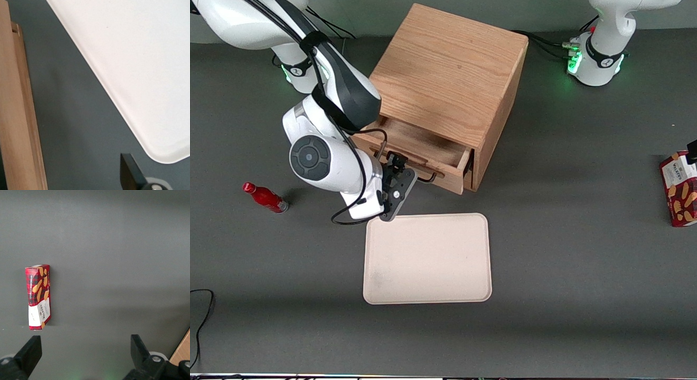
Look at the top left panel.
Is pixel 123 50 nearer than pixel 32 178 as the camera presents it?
No

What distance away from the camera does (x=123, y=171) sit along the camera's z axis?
130 mm

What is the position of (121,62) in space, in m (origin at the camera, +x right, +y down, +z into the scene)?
(0.044, -0.055, 0.368)

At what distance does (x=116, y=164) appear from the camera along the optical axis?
402mm

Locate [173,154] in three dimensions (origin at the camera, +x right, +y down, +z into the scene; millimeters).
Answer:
(129, 99, 377)

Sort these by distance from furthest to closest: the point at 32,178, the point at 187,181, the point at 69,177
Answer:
1. the point at 69,177
2. the point at 187,181
3. the point at 32,178

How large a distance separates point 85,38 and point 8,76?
0.614 ft

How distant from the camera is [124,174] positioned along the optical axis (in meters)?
0.129

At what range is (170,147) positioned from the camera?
37.6 centimetres

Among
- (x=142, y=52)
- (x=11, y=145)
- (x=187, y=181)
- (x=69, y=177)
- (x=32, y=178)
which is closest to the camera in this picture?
(x=11, y=145)

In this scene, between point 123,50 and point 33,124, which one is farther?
point 33,124

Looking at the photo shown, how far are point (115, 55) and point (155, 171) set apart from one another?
213 millimetres

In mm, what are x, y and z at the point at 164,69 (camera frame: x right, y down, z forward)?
(110, -42, 358)

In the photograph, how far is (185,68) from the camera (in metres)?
0.353

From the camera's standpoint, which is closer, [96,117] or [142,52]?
[142,52]

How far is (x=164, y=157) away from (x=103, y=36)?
22.9 centimetres

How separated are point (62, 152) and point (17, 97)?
22.0cm

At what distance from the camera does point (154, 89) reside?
366mm

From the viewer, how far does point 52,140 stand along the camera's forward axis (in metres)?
0.419

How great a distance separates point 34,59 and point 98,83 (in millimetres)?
132

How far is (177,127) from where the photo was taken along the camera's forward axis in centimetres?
36.9

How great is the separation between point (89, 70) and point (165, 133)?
0.540 ft

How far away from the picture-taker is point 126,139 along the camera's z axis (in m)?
0.391
